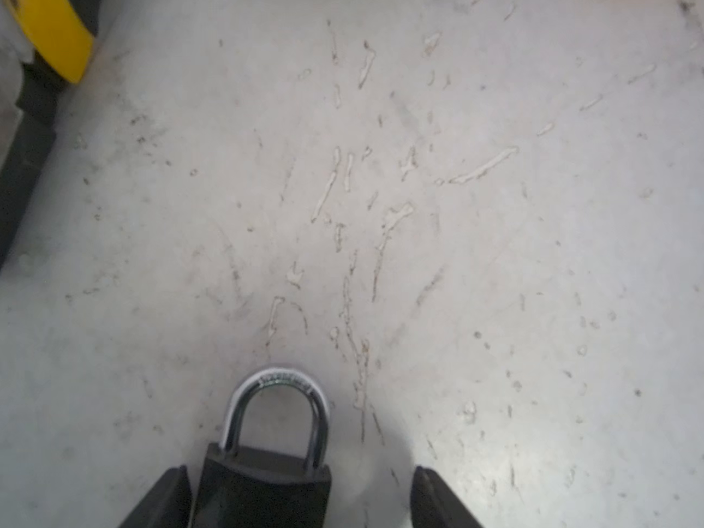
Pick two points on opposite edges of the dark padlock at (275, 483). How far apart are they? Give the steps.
True span: about 3.1 cm
Edges: (202, 469), (329, 494)
Span in the image = sqrt((329 - 202)^2 + (494 - 469)^2) = 129 px
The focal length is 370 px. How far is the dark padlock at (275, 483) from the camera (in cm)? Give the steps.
Distance = focal length * true span / span in the image = 370 * 3.1 / 129 = 8.9 cm
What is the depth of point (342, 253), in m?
0.100
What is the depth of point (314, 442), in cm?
9.6
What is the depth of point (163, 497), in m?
0.082
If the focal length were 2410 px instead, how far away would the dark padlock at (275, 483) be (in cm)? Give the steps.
Distance = focal length * true span / span in the image = 2410 * 3.1 / 129 = 57.9 cm
